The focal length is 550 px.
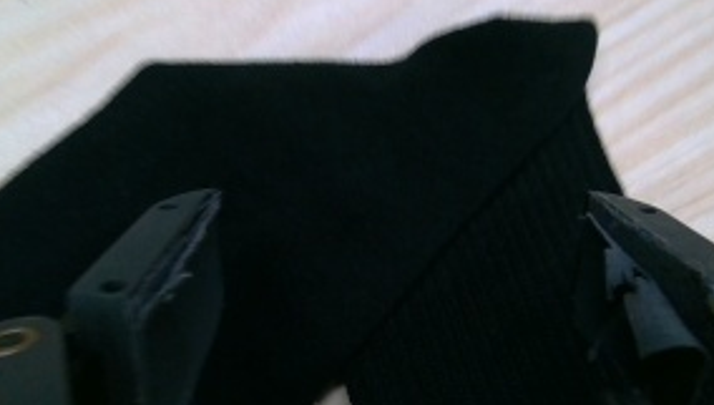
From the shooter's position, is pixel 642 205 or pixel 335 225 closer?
pixel 642 205

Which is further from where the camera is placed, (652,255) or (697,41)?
(697,41)

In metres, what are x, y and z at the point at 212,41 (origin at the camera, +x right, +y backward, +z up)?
(-0.036, -0.133, 0.040)

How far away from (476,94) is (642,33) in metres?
0.05

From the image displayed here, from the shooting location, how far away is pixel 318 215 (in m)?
0.12

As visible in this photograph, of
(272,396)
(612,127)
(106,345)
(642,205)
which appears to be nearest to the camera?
(106,345)

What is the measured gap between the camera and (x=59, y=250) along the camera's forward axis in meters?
0.10

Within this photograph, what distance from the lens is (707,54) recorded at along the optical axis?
139 millimetres

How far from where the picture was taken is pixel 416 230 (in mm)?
121

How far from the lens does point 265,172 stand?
0.12 m

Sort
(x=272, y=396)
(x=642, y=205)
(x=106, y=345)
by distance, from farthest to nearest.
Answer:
(x=272, y=396)
(x=642, y=205)
(x=106, y=345)

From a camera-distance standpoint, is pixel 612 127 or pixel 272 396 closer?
pixel 272 396

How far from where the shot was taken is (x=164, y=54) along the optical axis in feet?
0.43

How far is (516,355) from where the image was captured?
0.320ft

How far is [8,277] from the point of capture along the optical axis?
10.2 cm

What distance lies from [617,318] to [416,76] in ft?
0.24

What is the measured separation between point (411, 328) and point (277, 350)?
2.8 cm

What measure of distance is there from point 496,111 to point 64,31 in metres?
0.11

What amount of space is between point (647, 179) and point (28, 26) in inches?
6.05

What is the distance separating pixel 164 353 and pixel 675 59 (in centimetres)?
13.7

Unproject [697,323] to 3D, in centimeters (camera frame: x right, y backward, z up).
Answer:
(4.2, -6.7, -1.5)

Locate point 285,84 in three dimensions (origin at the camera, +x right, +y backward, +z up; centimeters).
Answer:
(-1.7, -13.0, 2.8)

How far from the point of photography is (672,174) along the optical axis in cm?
12.8
